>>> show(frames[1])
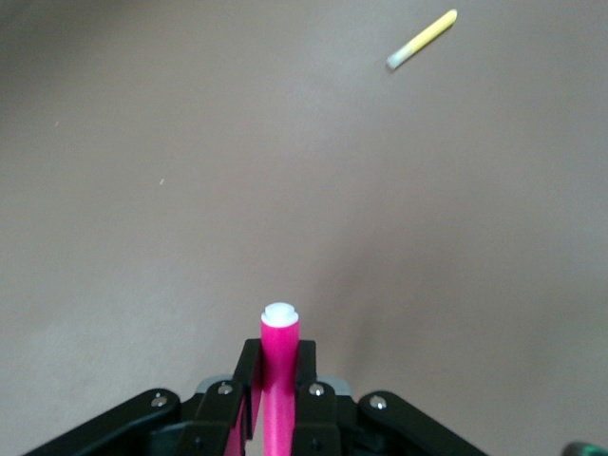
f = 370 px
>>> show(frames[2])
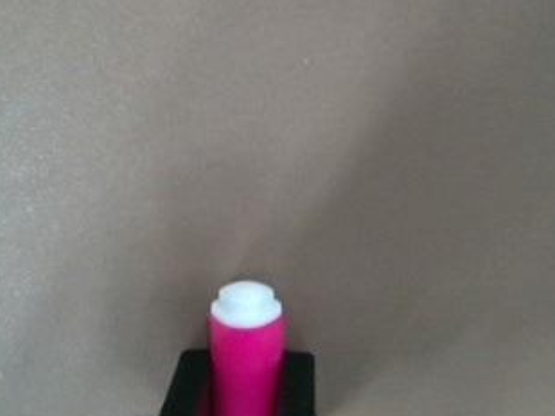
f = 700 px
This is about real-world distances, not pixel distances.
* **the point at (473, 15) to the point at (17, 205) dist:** 10.5 centimetres
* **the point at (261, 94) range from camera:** 14.5 centimetres
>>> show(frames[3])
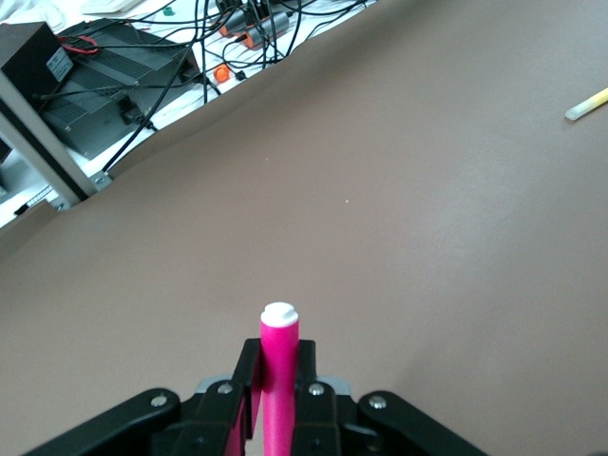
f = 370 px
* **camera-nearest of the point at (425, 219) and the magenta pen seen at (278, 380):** The magenta pen seen at (278, 380)
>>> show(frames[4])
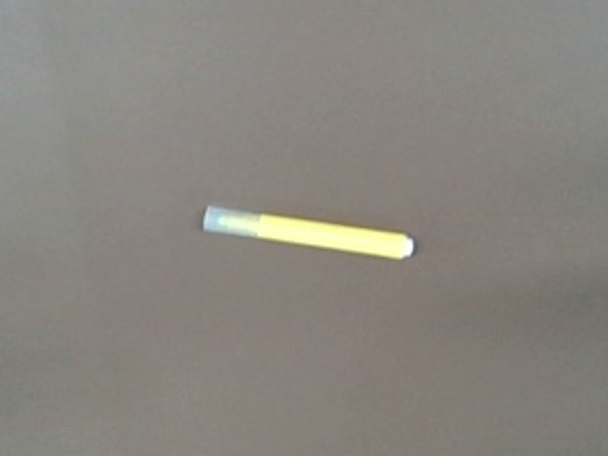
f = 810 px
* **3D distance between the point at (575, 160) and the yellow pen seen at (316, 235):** 16.7 centimetres
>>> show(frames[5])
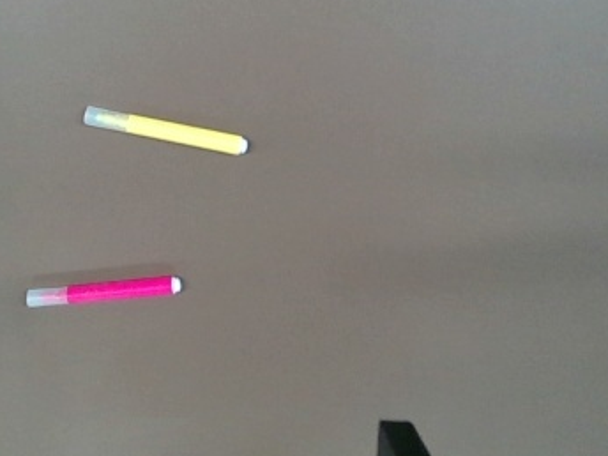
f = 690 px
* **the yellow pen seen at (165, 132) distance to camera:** 54.2 centimetres
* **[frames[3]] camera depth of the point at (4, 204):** 50.8 centimetres
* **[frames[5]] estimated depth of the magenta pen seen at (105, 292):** 58.3 centimetres
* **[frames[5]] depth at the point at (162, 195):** 56.4 centimetres
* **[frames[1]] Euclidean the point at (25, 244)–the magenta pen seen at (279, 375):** 36.5 centimetres
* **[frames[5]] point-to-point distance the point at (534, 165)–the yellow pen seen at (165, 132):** 30.5 centimetres
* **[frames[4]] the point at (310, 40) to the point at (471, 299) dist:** 19.5 centimetres
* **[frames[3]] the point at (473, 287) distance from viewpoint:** 36.2 centimetres
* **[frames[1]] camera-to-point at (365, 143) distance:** 45.3 centimetres
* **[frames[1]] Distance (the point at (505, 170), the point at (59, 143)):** 53.4 centimetres
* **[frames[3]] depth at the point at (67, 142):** 54.9 centimetres
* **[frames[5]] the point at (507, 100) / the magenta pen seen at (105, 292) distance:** 37.3 centimetres
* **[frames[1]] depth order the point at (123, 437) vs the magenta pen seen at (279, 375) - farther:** The magenta pen seen at (279, 375)
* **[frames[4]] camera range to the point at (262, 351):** 53.7 centimetres
